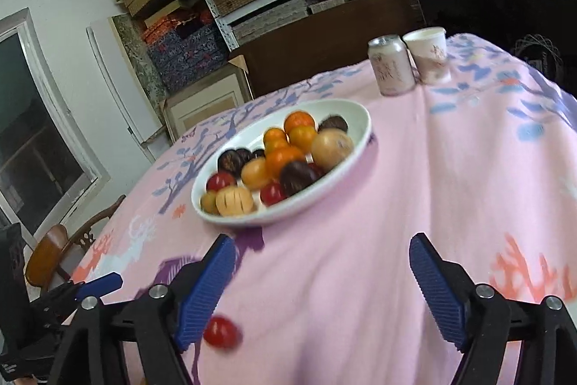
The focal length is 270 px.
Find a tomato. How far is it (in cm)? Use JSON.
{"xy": [221, 333], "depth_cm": 16.3}
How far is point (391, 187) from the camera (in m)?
0.26
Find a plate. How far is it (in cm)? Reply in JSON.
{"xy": [356, 116], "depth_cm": 34.7}
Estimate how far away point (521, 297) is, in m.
0.12
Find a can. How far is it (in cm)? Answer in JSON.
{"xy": [387, 55], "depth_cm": 37.8}
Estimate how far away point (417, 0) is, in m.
0.92
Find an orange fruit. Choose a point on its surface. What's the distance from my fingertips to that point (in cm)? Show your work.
Where the fingertips would meet: at (325, 240), depth ≈ 12.9 cm
Orange fruit: at (298, 118), depth ≈ 37.2 cm
Ahead = object depth − fingertip depth = 37.2 − 12.9 = 24.3 cm
Right of the fingertips ≈ -3.6 cm
Down from the fingertips ≈ -10.5 cm
Straight-line distance = √(ahead² + right² + down²) = √(24.3² + (-3.6)² + (-10.5)²) = 26.7 cm
